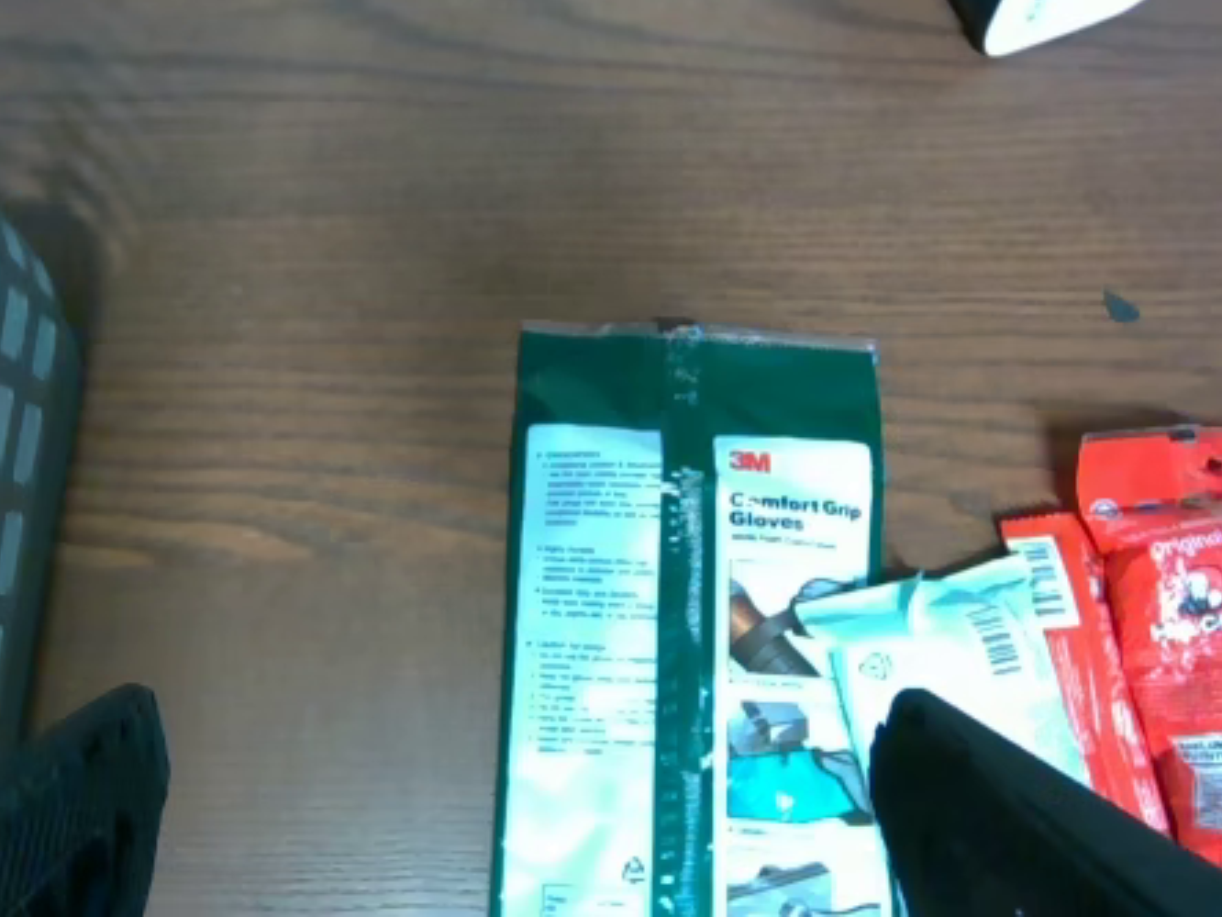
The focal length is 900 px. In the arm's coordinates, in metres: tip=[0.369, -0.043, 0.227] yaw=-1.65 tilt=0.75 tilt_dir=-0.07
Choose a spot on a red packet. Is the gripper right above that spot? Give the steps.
Red packet: at (1047, 535)
Where the gripper would land: (509, 704)
Offset right in the picture ≈ 0.193 m
Offset up in the picture ≈ 0.059 m
Picture right, in the arm's axes = (cos(yaw), sin(yaw)) = (cos(-1.65), sin(-1.65)) = (-0.079, -0.997)
Picture up, in the arm's axes = (-sin(yaw), cos(yaw)) = (0.997, -0.079)
Move = offset right × picture right + offset up × picture up = 0.193 × (-0.079, -0.997) + 0.059 × (0.997, -0.079) = (0.044, -0.197) m
Goal = tip + move = (0.369, -0.043) + (0.044, -0.197) = (0.413, -0.240) m
Distance to move = √(0.044² + (-0.197)²) = 0.202 m
Lined up (within 0.02 m)? 0.202 ≥ 0.02, so no
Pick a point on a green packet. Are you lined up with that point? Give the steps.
Green packet: at (700, 466)
Where the gripper would land: (509, 704)
Offset right in the picture ≈ 0.069 m
Offset up in the picture ≈ 0.085 m
Picture right, in the arm's axes = (cos(yaw), sin(yaw)) = (cos(-1.65), sin(-1.65)) = (-0.079, -0.997)
Picture up, in the arm's axes = (-sin(yaw), cos(yaw)) = (0.997, -0.079)
Move = offset right × picture right + offset up × picture up = 0.069 × (-0.079, -0.997) + 0.085 × (0.997, -0.079) = (0.079, -0.076) m
Goal = tip + move = (0.369, -0.043) + (0.079, -0.076) = (0.448, -0.119) m
Distance to move = √(0.079² + (-0.076)²) = 0.110 m
Lined up (within 0.02 m)? 0.110 ≥ 0.02, so no
